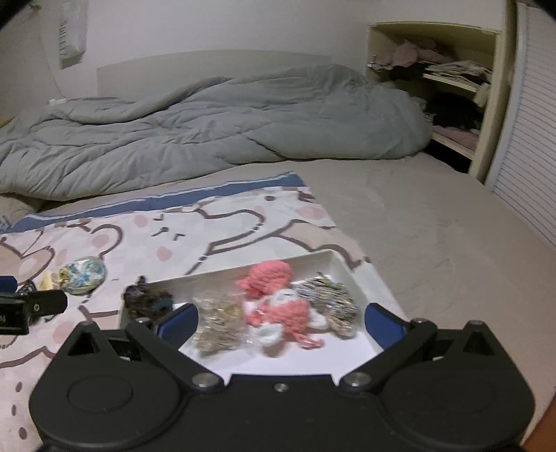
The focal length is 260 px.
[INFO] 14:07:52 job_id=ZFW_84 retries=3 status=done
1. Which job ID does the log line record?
The log line records job ID ZFW_84.
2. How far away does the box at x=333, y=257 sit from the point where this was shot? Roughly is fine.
The box at x=333, y=257 sits about 0.40 m away.
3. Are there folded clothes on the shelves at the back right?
Yes, there are.
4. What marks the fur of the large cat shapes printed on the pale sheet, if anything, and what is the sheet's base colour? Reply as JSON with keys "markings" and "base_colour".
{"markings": "dark spots", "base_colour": "white"}
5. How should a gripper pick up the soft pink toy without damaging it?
Close the gripper gently around its body and lift slowly, so the soft material isn't pulled or crushed.
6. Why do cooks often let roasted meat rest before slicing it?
Resting lets the juices settle back through the meat, so less runs out when it's cut.
